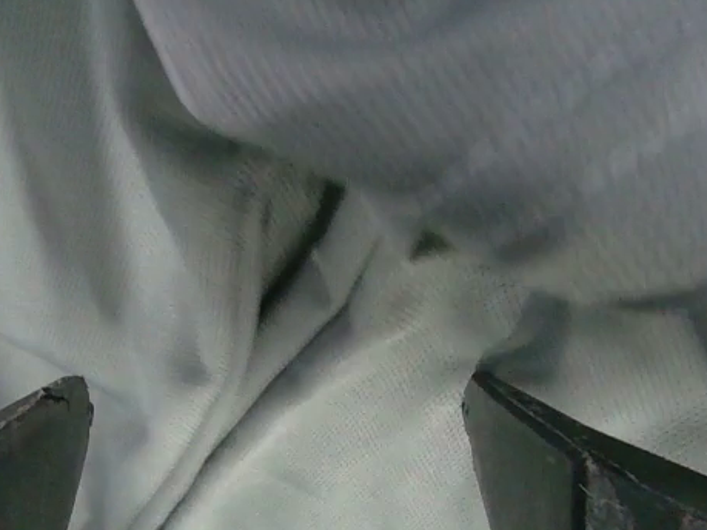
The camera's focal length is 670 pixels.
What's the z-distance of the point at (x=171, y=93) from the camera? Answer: Around 12.1 cm.
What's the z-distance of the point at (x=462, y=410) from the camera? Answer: Around 15.5 cm.
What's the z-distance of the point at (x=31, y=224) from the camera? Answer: Around 14.9 cm.
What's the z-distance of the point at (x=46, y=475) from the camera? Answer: Around 11.3 cm.
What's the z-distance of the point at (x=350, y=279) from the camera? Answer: Around 14.1 cm.
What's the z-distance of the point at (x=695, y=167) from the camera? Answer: Around 11.0 cm.
